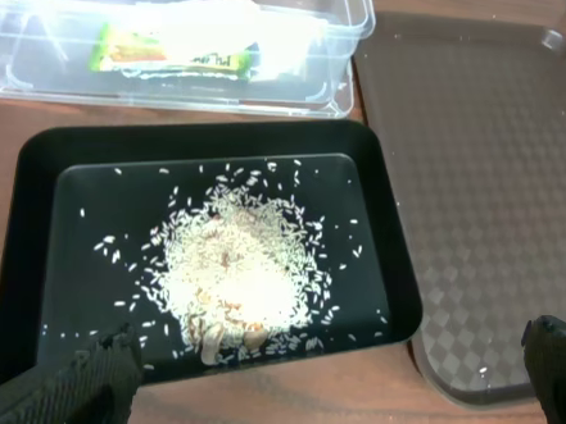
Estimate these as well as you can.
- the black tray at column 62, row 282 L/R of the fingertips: left
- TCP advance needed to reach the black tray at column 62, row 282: 6in
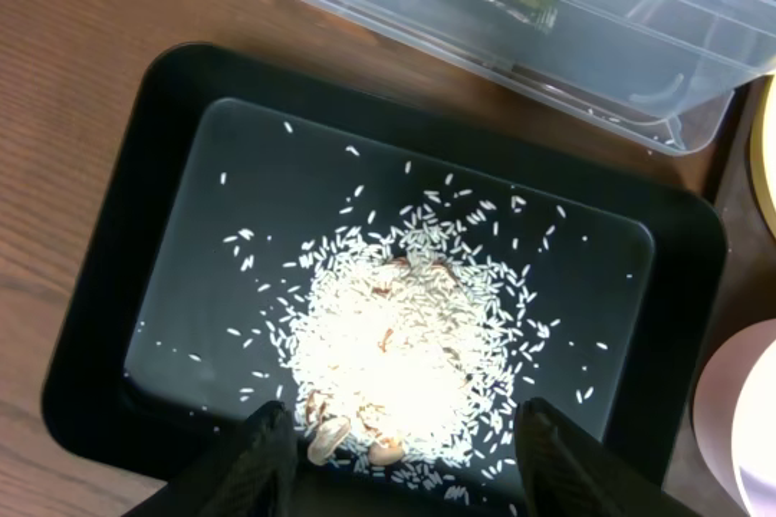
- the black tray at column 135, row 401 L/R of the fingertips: left
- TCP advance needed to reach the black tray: 4in
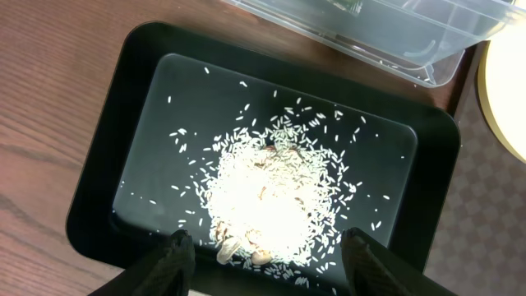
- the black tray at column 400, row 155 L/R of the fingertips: right
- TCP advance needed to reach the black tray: 6in
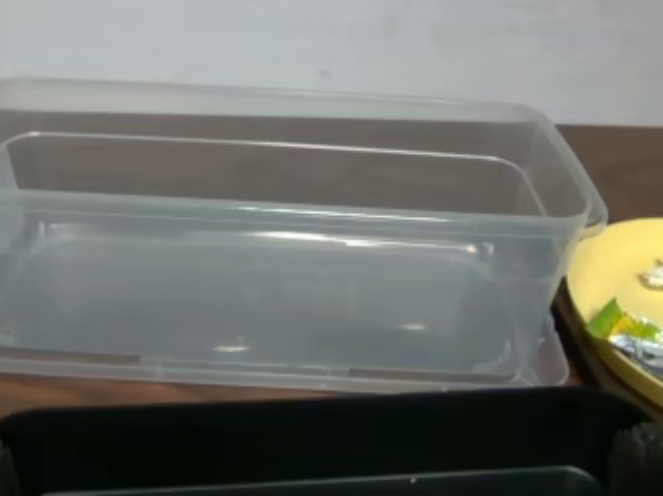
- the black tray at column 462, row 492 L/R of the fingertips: right
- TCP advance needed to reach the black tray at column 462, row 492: 5in
